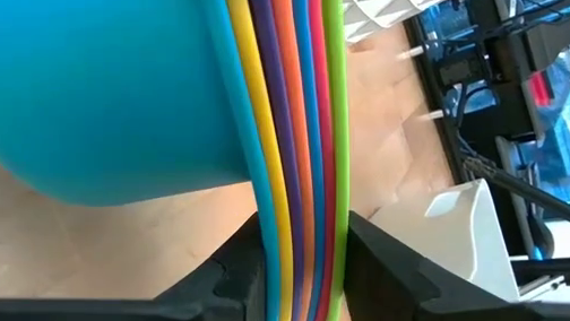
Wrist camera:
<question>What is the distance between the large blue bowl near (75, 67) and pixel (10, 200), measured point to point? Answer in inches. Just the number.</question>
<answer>2.1</answer>
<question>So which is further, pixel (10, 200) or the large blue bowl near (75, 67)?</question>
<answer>pixel (10, 200)</answer>
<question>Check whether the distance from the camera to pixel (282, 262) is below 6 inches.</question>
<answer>Yes.</answer>
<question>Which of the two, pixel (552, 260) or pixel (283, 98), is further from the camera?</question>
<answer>pixel (552, 260)</answer>
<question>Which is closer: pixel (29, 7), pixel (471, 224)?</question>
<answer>pixel (29, 7)</answer>
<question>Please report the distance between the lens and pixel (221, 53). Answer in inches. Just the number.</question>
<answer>2.4</answer>
